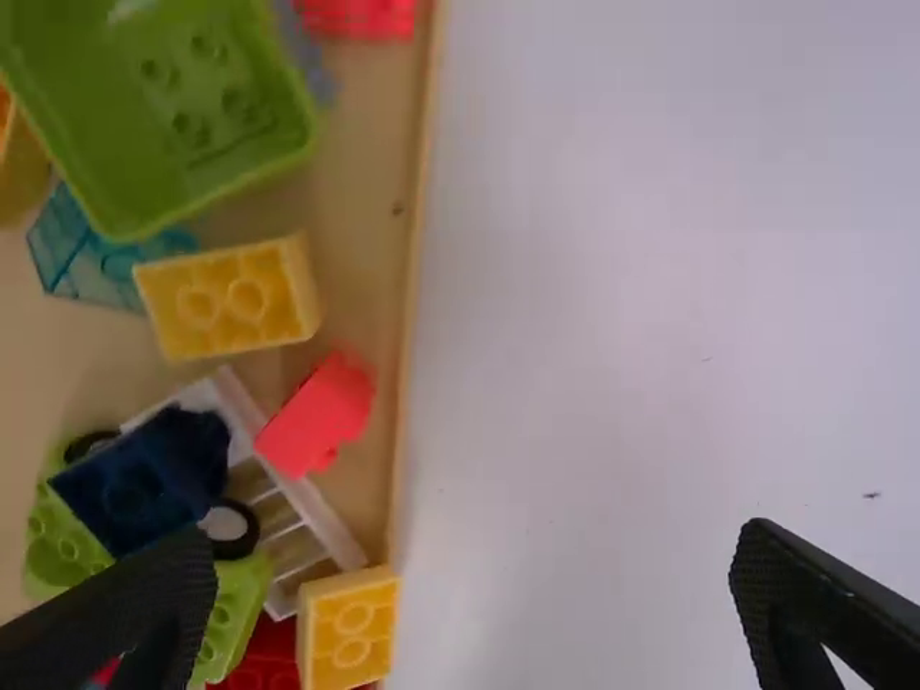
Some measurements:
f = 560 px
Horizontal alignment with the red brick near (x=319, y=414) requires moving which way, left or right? Left.
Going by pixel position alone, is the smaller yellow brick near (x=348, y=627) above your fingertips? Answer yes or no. No.
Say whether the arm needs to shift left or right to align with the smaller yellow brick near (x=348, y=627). Left.
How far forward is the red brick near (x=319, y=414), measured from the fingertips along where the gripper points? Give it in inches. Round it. 3 inches.
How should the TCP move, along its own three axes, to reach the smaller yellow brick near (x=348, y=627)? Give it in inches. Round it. Left: 2 inches / down: 4 inches / forward: 3 inches.
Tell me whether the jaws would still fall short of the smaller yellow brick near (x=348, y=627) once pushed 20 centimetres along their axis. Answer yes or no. No.
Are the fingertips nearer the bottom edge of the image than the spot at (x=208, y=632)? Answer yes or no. No.
